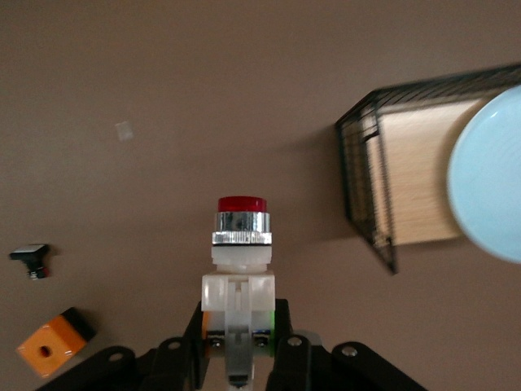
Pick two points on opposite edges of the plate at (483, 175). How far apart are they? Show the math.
Physical size ~ 14.6 cm
Edges: (484, 107), (484, 248)
Size in pixels = 248 - 107 = 141 px
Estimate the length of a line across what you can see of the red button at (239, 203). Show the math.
Physical size ~ 2.2 cm
Edges: (218, 203), (266, 204)
Size in pixels = sqrt((266 - 218)**2 + (204 - 203)**2) = 48 px
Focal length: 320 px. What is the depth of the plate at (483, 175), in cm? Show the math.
Distance from the camera = focal length * physical size / size in pixels = 320 * 14.6 / 141 = 33.1 cm
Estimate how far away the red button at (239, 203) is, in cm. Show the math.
Distance from the camera = focal length * physical size / size in pixels = 320 * 2.2 / 48 = 14.7 cm
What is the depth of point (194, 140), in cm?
51.9
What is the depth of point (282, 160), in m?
0.509
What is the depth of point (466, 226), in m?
0.328
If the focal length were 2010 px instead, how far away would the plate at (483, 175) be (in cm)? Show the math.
Distance from the camera = focal length * physical size / size in pixels = 2010 * 14.6 / 141 = 208.1 cm
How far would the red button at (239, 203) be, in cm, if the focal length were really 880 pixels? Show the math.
Distance from the camera = focal length * physical size / size in pixels = 880 * 2.2 / 48 = 40.3 cm
